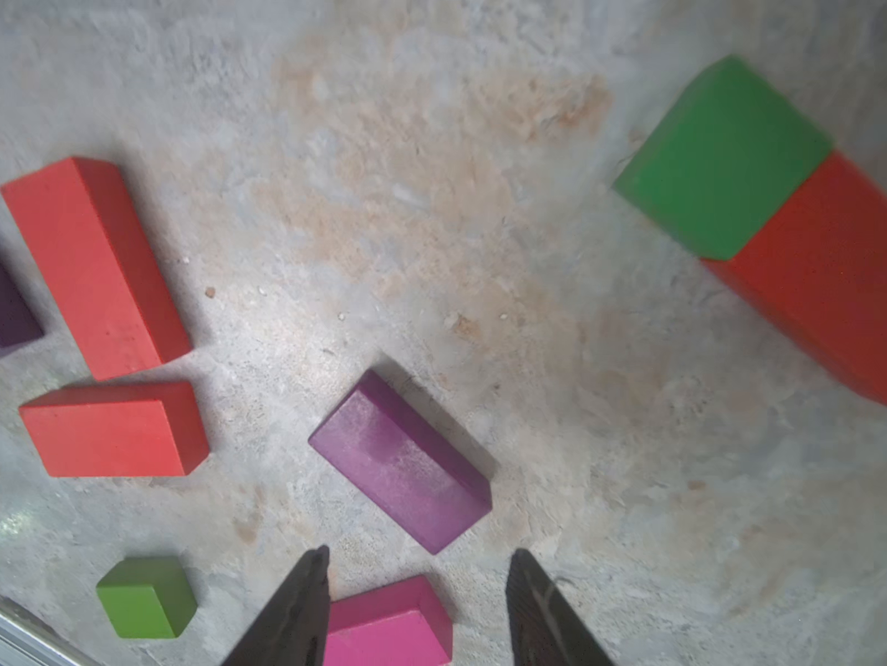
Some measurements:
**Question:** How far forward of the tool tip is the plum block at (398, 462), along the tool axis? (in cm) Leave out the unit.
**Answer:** 3.4

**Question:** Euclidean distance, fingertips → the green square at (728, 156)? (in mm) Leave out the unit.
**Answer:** 118

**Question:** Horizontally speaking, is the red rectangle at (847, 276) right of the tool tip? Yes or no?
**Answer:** Yes.

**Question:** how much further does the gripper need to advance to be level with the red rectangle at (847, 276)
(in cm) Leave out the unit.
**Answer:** 2.8

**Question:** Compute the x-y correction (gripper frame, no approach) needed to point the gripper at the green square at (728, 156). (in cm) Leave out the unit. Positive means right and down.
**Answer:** [7.2, -8.6]

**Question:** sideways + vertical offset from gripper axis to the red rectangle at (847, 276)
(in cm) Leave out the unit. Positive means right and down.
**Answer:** [10.5, -6.2]

